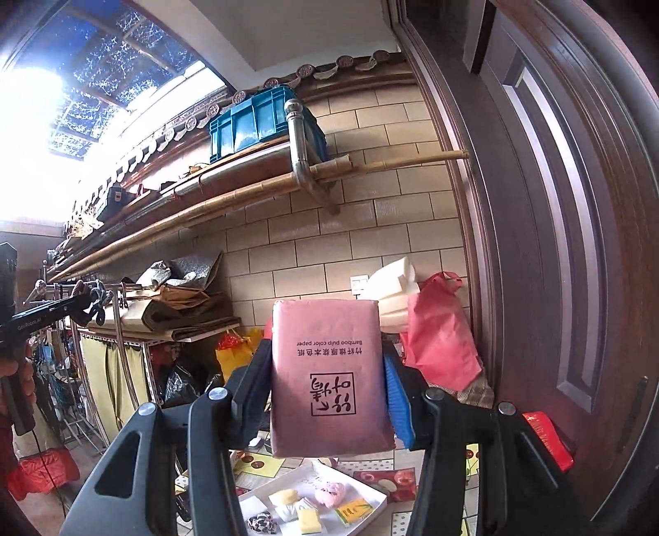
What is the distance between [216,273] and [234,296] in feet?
0.594

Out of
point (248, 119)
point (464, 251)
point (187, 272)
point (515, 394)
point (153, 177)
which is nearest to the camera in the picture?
point (515, 394)

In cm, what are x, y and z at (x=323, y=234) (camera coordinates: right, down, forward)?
(-1.7, -21.5, 121.3)

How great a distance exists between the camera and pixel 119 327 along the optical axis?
786 mm

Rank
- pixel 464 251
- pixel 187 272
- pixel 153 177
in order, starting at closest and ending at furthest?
pixel 464 251 → pixel 187 272 → pixel 153 177

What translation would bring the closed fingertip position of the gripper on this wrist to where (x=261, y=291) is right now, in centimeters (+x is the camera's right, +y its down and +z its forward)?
(-34.0, 2.6, 116.4)

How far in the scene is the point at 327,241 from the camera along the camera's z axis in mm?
1208

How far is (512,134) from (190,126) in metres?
1.757

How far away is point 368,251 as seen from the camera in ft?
3.810

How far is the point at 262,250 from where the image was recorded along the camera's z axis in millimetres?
1291

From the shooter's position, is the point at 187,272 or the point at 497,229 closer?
the point at 497,229

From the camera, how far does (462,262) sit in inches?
41.26

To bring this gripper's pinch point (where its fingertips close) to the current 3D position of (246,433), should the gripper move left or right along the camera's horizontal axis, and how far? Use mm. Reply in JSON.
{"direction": "left", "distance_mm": 25}

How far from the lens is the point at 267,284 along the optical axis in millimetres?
1285

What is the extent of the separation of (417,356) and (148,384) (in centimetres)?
123.9

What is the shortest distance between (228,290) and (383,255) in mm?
851

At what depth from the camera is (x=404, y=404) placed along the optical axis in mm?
72

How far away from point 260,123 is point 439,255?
3.047 feet

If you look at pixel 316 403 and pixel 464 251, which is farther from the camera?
pixel 464 251

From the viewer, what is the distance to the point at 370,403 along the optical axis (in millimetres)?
86

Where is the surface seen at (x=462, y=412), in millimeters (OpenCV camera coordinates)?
(41, 41, 62)

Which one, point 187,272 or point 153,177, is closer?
point 187,272

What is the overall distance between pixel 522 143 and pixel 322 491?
1170mm

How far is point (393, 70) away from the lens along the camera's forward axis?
3.296 ft

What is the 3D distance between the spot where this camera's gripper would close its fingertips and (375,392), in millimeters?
44

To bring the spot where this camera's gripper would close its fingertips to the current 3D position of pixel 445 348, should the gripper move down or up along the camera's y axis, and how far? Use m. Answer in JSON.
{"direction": "down", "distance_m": 0.186}

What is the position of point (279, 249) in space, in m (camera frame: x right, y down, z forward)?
(-0.241, -0.150, 1.268)
